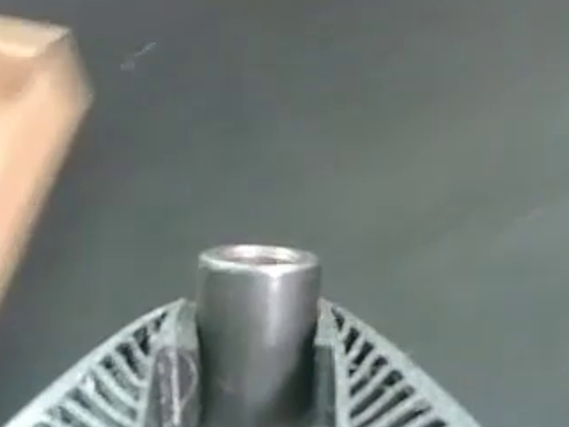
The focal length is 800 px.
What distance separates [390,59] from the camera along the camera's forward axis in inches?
14.83

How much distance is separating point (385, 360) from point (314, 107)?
251 mm

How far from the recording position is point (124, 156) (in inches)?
13.60

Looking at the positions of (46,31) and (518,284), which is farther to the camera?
(46,31)

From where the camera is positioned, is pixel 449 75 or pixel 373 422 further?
pixel 449 75

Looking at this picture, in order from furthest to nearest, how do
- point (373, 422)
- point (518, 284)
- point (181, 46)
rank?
1. point (181, 46)
2. point (518, 284)
3. point (373, 422)

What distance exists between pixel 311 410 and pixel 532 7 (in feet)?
1.04

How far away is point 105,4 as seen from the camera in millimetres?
404

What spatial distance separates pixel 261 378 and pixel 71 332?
0.618 feet

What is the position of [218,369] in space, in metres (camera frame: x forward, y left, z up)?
(0.127, 0.010, -0.024)

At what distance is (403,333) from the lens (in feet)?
0.96

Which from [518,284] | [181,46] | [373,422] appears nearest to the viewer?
[373,422]

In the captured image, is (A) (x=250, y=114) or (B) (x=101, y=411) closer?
(B) (x=101, y=411)

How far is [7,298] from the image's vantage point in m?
0.31

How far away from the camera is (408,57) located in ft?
1.24

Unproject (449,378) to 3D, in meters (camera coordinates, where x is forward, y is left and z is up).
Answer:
(0.283, -0.057, -0.057)

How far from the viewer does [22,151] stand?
324 mm

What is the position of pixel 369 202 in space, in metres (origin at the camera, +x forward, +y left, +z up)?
(0.328, -0.035, 0.004)

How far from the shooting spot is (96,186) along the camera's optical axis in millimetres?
337

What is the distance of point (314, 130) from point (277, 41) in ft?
0.19

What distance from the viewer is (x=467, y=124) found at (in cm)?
35.2

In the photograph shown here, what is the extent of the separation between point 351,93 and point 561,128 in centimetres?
9.2

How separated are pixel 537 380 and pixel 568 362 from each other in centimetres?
1.3
